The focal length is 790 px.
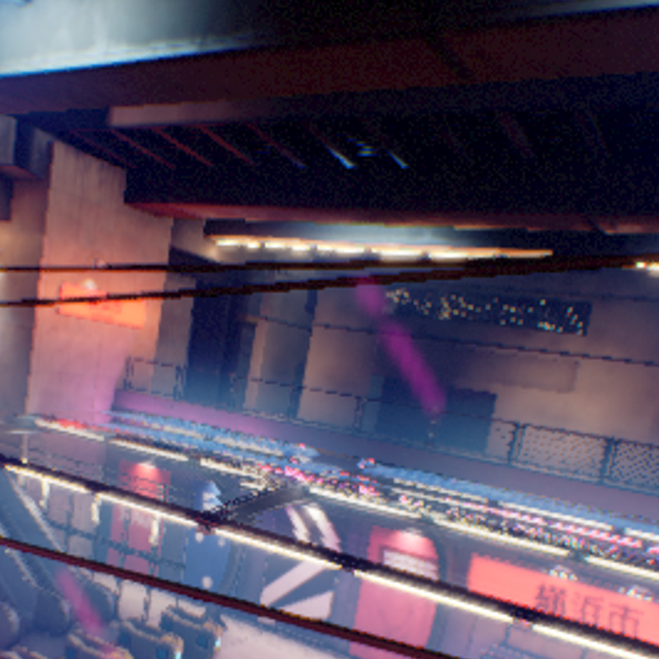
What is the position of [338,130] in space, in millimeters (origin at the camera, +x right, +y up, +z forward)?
(55, 5269, 24091)

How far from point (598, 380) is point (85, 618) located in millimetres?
29021

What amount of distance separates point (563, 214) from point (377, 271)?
26303 millimetres

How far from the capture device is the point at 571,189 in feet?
74.8

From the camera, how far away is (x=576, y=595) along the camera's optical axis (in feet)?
70.4

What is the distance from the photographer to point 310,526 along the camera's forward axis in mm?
25486

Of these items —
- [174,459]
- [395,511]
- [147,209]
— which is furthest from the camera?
[147,209]

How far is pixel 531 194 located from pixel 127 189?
14475 mm

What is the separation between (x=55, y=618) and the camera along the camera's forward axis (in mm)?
21612

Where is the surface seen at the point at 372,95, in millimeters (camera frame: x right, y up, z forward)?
(896, 5551, 21879)

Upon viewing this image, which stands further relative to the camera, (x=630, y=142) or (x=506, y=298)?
(x=506, y=298)

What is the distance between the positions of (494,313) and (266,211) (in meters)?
22.1

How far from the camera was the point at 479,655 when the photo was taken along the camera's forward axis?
70.7 feet

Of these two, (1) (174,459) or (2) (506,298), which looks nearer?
(1) (174,459)

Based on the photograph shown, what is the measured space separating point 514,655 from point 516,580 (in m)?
2.09

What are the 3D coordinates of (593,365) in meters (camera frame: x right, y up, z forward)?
(13.03, -2.25, 42.69)

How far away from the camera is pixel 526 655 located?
71.9 ft

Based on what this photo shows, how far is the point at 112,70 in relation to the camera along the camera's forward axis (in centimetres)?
1584

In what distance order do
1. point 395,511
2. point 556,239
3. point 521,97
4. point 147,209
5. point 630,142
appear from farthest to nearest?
point 147,209 > point 556,239 > point 630,142 > point 521,97 > point 395,511

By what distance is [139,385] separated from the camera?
31578 mm

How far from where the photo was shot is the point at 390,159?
2530cm

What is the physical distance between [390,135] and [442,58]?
33.1 feet

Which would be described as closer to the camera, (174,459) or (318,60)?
(318,60)
